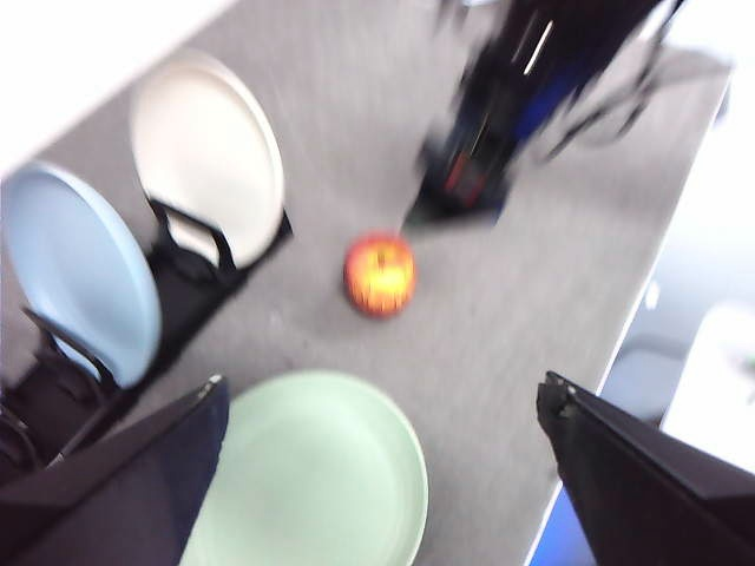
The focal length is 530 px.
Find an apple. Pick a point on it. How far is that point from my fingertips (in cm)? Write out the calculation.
Where the fingertips would meet: at (385, 391), depth: about 13.3 cm
Apple: at (378, 275), depth: about 48.8 cm
Forward = object depth - fingertip depth = 48.8 - 13.3 = 35.5 cm
Right of the fingertips: about -0.7 cm
Down from the fingertips: about -3.5 cm
Straight-line distance = sqrt(forward^2 + right^2 + down^2) = sqrt(35.5^2 + (-0.7)^2 + (-3.5)^2) = 35.7 cm
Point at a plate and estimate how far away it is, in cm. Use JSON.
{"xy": [309, 473], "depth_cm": 44.6}
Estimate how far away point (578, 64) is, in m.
0.317
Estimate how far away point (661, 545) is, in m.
0.087
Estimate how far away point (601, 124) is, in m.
0.667
